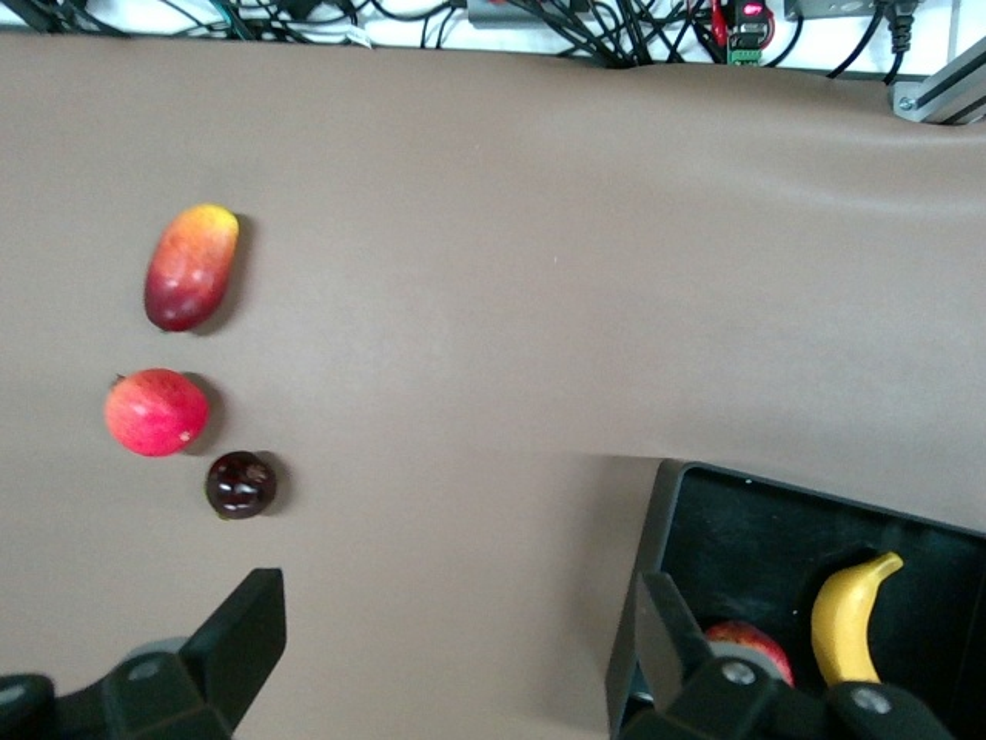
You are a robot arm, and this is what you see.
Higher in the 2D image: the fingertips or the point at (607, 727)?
the fingertips

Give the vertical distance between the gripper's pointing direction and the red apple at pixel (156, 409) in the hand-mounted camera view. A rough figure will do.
up: 4mm

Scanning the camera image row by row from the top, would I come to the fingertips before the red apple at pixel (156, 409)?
no

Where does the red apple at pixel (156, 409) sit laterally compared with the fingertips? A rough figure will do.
left: 282mm

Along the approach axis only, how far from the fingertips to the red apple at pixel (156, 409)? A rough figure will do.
343mm

